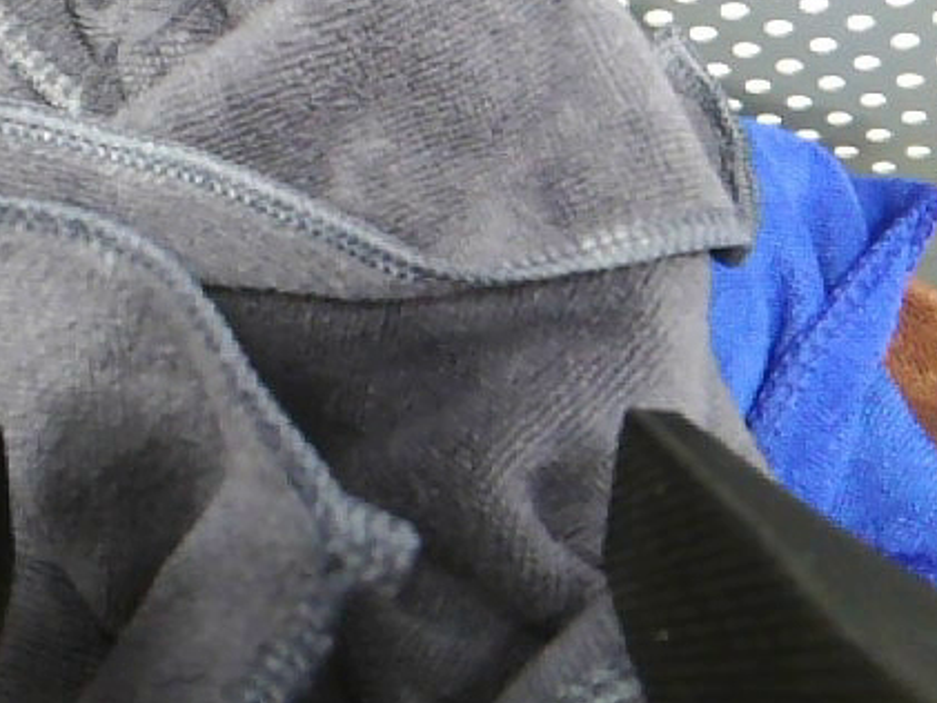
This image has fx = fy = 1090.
How far does the blue cloth at (804, 314) sit to either side of the jaws in cm? Number only. Count right as positive.
9.6
3.7 cm forward along the gripper axis — would that still leave it short of the blue cloth at (804, 314)?
yes
